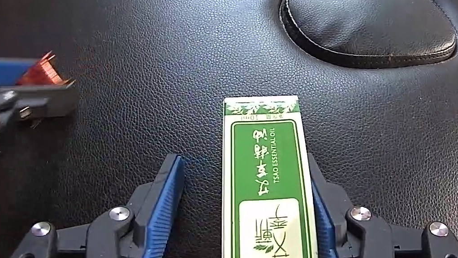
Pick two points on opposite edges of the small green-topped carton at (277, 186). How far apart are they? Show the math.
Real span: about 3.3 cm
Edges: (222, 188), (311, 186)
Apparent span = sqrt((311 - 222)^2 + (188 - 186)^2) = 89 px
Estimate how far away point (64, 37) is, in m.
0.20
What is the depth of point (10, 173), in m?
0.13
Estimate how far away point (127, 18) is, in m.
0.20
